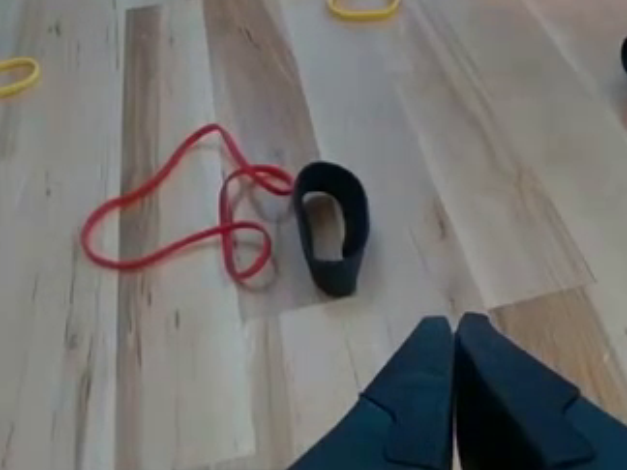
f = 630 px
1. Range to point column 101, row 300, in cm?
About 24.7 centimeters from the camera.
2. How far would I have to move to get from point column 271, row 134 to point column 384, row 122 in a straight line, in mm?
My estimate is 52 millimeters.
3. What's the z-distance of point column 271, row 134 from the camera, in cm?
About 29.6 centimeters from the camera.
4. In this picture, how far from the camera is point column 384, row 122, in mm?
Roughly 292 millimeters.
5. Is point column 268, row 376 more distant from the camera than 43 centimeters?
No
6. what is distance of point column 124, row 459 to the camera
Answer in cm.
Around 20.6 centimeters.
